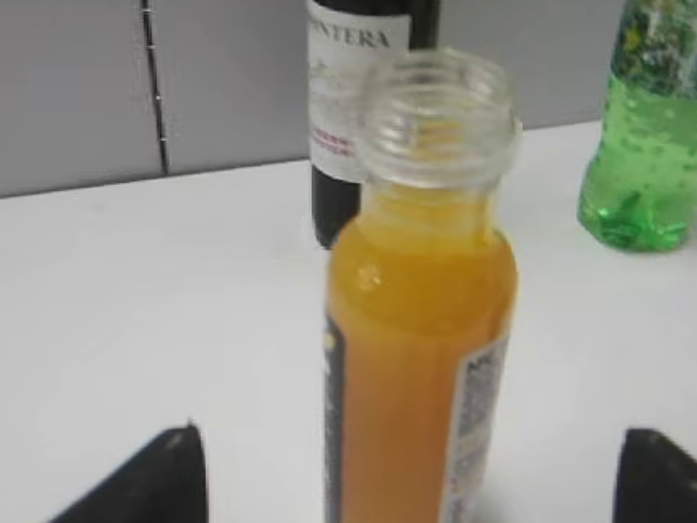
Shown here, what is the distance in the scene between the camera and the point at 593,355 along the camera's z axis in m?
0.38

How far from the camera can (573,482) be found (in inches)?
12.42

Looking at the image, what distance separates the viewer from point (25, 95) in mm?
439

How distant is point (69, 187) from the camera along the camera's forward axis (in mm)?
500

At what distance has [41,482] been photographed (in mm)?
325

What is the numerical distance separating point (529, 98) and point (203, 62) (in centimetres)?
21.9

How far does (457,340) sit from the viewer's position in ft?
0.66

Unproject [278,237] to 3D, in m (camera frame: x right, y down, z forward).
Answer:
(-0.040, -0.013, 0.459)

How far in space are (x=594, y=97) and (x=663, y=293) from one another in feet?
0.65

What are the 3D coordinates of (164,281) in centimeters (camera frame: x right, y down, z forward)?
(-9.7, 1.1, 42.9)

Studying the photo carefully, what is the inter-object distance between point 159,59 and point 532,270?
235mm

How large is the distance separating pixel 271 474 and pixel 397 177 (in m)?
0.18

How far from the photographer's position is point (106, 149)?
481mm

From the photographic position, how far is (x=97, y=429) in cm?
34.6

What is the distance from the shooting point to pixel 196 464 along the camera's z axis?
114 millimetres

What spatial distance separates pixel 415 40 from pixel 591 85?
0.23 metres

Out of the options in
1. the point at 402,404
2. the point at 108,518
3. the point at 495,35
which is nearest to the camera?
the point at 108,518

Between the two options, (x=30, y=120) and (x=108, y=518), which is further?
(x=30, y=120)

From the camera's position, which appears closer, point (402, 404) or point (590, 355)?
point (402, 404)

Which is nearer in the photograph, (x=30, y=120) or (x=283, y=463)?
(x=283, y=463)

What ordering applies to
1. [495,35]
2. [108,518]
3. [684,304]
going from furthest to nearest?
1. [495,35]
2. [684,304]
3. [108,518]

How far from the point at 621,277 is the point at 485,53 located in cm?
17.5

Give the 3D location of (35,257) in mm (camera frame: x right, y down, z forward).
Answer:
(-169, -2, 448)
